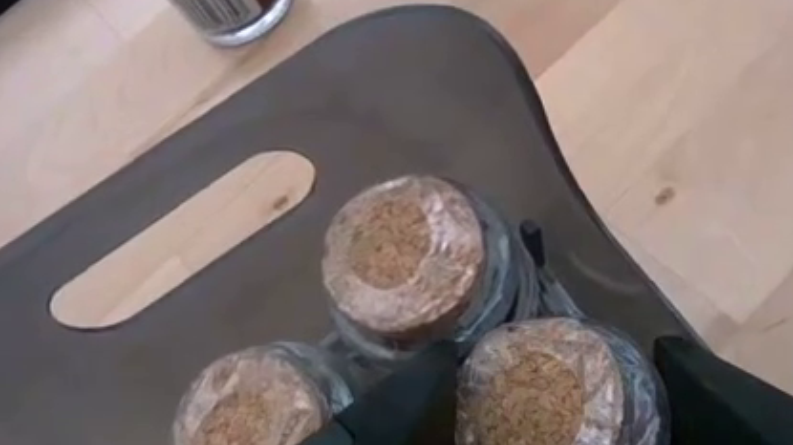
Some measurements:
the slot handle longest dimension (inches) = 4
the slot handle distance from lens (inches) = 8
